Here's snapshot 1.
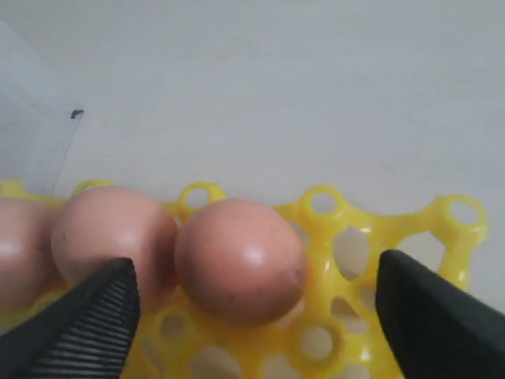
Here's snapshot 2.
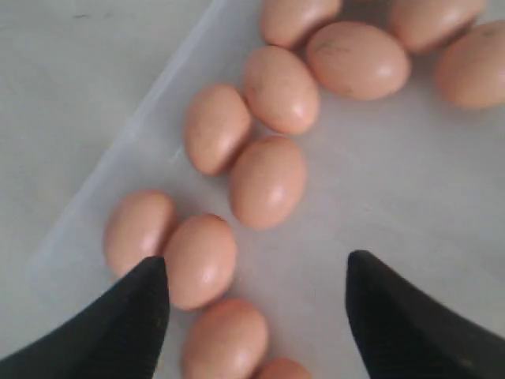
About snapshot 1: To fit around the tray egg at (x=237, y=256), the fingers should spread 4.4 cm.
